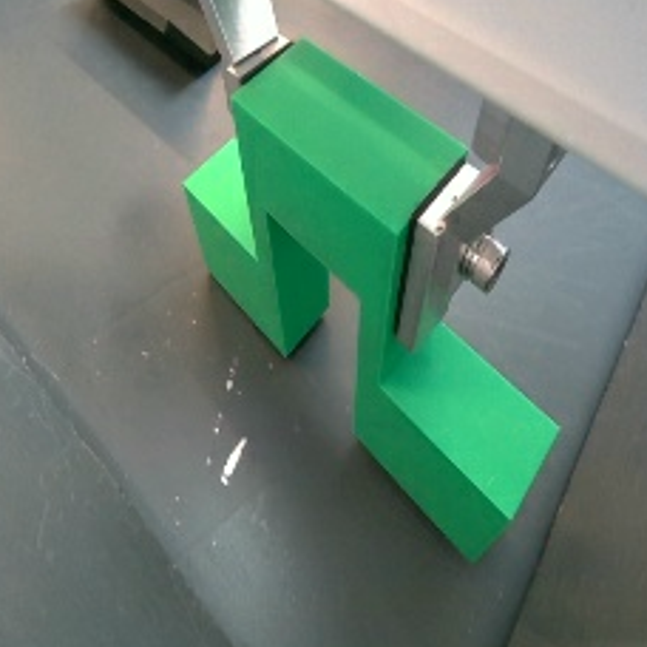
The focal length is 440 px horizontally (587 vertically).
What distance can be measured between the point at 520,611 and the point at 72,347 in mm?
217

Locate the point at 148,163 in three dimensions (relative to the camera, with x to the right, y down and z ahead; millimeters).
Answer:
(-104, -72, 262)

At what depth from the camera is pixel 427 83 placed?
295mm

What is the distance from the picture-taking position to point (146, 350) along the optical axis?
0.212 metres

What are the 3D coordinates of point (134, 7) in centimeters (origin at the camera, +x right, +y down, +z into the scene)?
(-11.5, -14.4, 26.8)

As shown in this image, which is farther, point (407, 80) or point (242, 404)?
point (407, 80)

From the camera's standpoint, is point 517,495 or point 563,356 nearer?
point 517,495

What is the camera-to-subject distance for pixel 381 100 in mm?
128

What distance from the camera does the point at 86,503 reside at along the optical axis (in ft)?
0.532

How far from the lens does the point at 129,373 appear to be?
20.7 centimetres

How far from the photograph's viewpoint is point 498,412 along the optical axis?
0.147m

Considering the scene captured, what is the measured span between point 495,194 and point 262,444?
0.132 meters

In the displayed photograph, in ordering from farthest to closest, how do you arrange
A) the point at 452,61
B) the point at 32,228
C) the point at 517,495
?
the point at 32,228
the point at 517,495
the point at 452,61

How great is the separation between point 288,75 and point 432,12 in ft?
0.228

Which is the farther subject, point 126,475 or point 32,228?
point 32,228

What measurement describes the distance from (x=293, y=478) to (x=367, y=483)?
3.2 cm

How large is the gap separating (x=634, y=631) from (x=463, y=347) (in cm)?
8.3

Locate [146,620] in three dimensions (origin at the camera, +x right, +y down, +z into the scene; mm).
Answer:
(-59, 74, 143)

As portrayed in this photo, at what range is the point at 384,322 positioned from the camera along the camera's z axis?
12.9 cm

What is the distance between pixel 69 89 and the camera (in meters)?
0.288

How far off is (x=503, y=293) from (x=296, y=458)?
0.124 m

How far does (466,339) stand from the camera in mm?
218

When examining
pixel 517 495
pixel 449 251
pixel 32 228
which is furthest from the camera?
pixel 32 228
